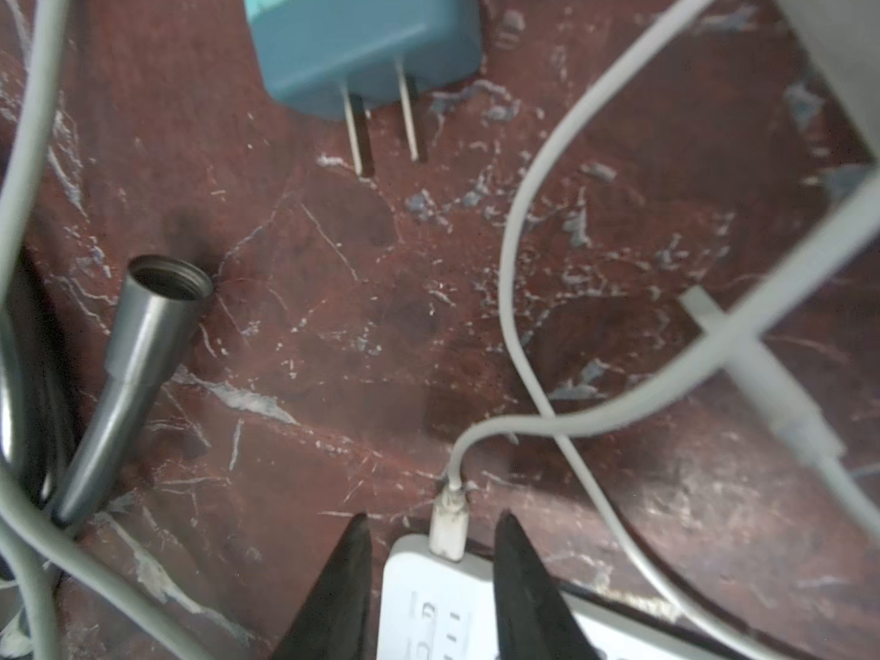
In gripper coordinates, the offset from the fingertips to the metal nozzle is 8.9 centimeters left, 1.6 centimeters up and 3.7 centimeters forward.
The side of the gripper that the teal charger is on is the left.
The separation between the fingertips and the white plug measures 2.0 centimeters.
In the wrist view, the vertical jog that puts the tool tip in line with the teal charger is 9.6 centimeters up.
